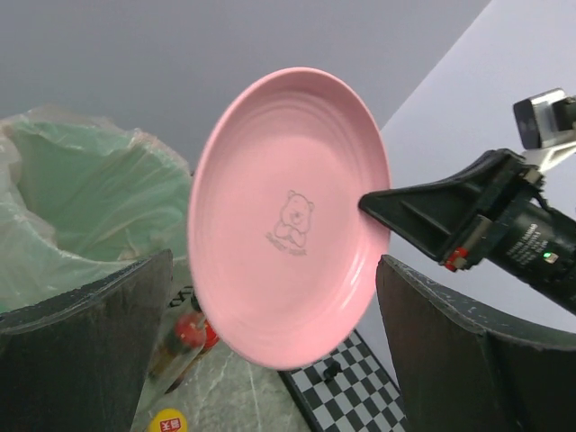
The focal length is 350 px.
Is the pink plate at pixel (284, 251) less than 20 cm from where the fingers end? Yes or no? Yes
